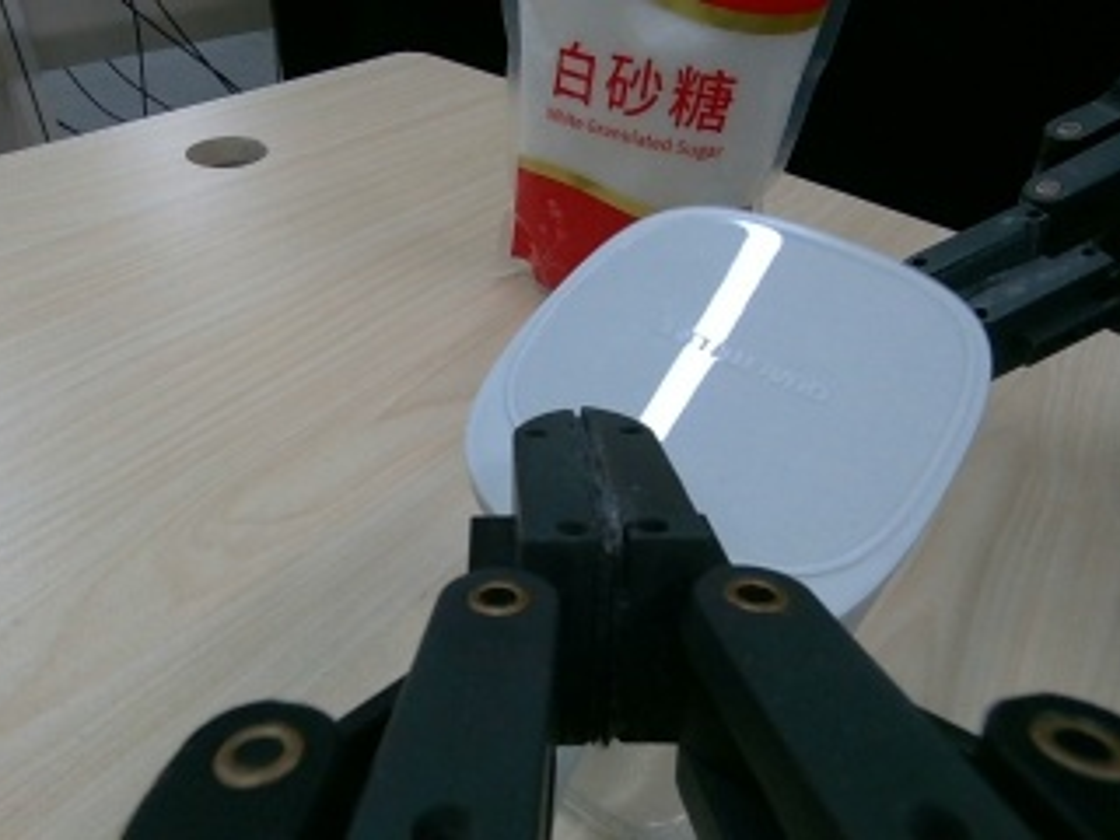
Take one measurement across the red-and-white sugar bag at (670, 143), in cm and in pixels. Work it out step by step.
Real size ≈ 10.6 cm
Endpoints: (519, 143), (778, 143)
Size in pixels = 778 − 519 = 259 px
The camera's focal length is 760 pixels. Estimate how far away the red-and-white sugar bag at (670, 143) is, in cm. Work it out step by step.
Distance = focal length × real size ÷ size in pixels = 760 × 10.6 ÷ 259 = 31.1 cm
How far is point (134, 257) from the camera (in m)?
0.368
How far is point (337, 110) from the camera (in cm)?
53.7
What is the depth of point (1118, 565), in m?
0.270
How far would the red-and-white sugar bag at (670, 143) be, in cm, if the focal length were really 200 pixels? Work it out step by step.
Distance = focal length × real size ÷ size in pixels = 200 × 10.6 ÷ 259 = 8.2 cm
